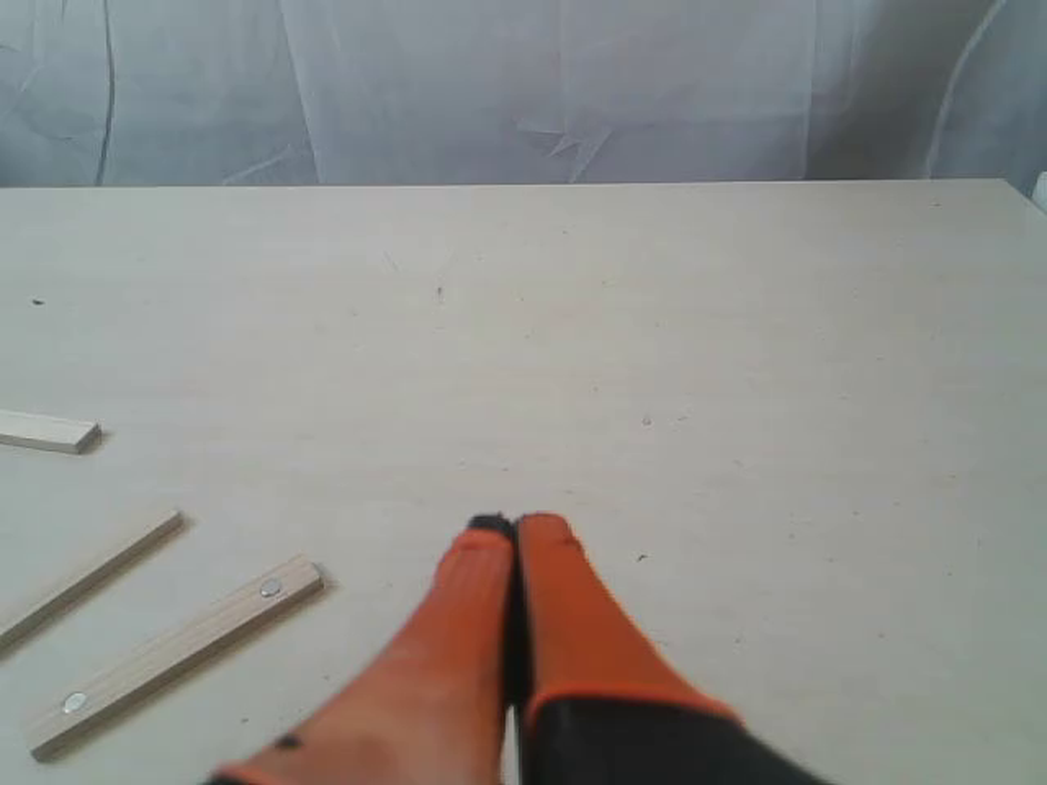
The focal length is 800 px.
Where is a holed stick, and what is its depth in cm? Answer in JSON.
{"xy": [177, 656], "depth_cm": 30.4}
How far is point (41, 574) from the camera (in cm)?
34.4
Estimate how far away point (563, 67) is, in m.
0.749
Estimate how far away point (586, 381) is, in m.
0.448
